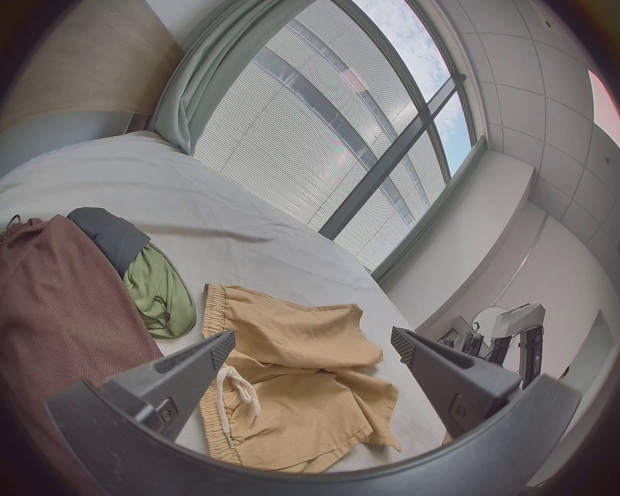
Pixel <190, 118> and pixel <180, 201> differ in depth, and the closer of them is pixel <180, 201>.
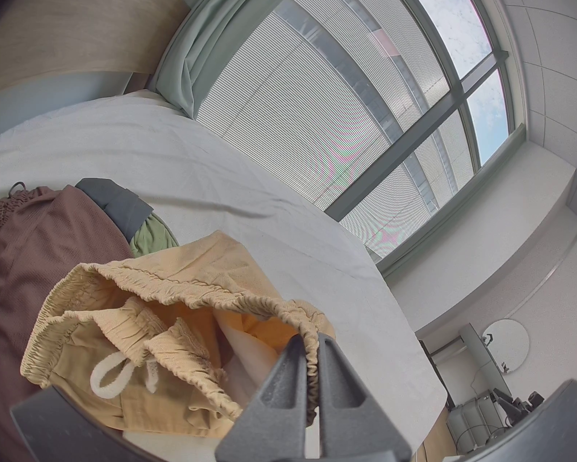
Pixel <380, 151> and pixel <408, 264> differ in depth, and the closer of them is pixel <380, 151>.
